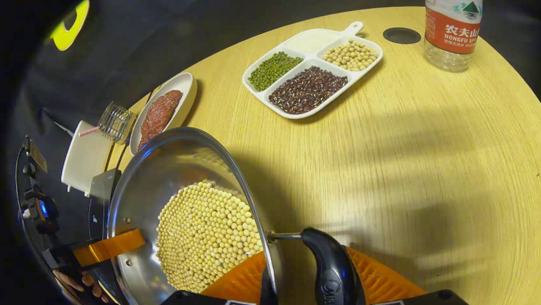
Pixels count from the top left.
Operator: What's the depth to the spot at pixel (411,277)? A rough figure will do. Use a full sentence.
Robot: In this image, the depth of the spot at pixel (411,277) is roughly 10 centimetres.
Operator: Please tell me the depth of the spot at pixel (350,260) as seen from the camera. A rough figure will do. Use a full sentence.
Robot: The depth of the spot at pixel (350,260) is 9 centimetres.
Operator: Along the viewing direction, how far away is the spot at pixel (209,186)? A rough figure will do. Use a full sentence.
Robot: Seen from the camera, the spot at pixel (209,186) lies at a depth of 23 centimetres.
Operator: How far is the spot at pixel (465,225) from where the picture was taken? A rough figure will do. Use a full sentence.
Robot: From the lens, the spot at pixel (465,225) is about 9 centimetres away.
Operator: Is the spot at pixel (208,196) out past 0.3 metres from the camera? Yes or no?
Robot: No
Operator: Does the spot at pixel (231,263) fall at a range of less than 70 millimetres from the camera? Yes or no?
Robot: No
